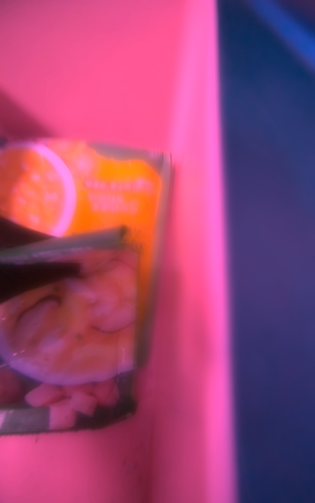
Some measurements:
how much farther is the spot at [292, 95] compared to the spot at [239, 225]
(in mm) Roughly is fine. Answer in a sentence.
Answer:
The depth gap between the spot at [239, 225] and the farther spot at [292, 95] is 58 mm.
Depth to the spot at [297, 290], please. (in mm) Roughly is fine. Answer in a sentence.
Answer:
The spot at [297, 290] has a depth from the camera of 113 mm.
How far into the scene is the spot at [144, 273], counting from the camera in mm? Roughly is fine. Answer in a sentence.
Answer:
The spot at [144, 273] has a depth from the camera of 95 mm.
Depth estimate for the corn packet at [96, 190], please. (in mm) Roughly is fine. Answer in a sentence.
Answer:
The depth at the corn packet at [96, 190] is 100 mm.
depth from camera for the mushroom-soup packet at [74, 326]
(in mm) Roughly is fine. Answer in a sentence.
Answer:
The mushroom-soup packet at [74, 326] appears at a camera distance of 84 mm.
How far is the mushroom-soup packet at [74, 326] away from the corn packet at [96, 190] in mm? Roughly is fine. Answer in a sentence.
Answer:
The vector from the mushroom-soup packet at [74, 326] to the corn packet at [96, 190] has a length of 72 mm.
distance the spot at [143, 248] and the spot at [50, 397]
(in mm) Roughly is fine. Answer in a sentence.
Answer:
The spot at [143, 248] and the spot at [50, 397] are 81 mm apart.
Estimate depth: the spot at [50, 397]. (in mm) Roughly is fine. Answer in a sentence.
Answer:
The z-distance from the camera to the spot at [50, 397] is 82 mm.
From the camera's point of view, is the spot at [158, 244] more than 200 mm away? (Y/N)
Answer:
N
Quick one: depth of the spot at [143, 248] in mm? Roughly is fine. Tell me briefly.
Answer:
The depth of the spot at [143, 248] is 96 mm.
